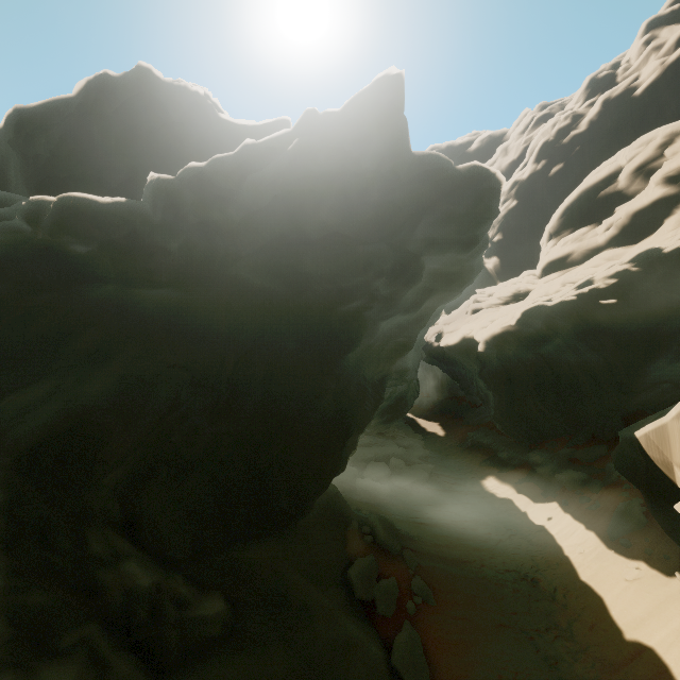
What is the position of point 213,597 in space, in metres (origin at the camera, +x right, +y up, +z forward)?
(-3.34, -6.78, 8.95)

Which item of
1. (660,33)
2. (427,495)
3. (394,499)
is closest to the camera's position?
(394,499)

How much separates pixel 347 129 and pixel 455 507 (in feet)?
61.1

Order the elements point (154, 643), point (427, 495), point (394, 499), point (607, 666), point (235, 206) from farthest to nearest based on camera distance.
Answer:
point (427, 495), point (394, 499), point (235, 206), point (607, 666), point (154, 643)

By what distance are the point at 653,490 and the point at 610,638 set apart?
16.5 ft

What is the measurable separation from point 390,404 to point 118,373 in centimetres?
1929

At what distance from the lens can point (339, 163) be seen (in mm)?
11578

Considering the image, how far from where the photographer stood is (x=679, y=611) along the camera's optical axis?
10.2m

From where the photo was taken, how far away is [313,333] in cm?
1198

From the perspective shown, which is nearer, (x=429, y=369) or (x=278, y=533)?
(x=278, y=533)

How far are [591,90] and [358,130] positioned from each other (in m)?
54.7

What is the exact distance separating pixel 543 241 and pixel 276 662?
134 feet

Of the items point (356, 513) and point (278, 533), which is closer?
point (278, 533)

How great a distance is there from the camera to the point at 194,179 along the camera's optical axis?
43.8ft

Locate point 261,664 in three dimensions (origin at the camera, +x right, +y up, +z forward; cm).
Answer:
(-191, -795, 833)

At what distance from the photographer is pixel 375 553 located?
11.8 m

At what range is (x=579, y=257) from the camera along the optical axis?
94.5ft

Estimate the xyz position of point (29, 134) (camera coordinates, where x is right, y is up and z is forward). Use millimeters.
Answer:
(-31792, 21032, 34781)

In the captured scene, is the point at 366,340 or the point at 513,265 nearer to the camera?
the point at 366,340

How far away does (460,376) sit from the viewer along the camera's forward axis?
131 feet

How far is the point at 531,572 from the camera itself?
13508mm

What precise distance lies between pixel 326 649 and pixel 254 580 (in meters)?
2.54

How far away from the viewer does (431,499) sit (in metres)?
18.6
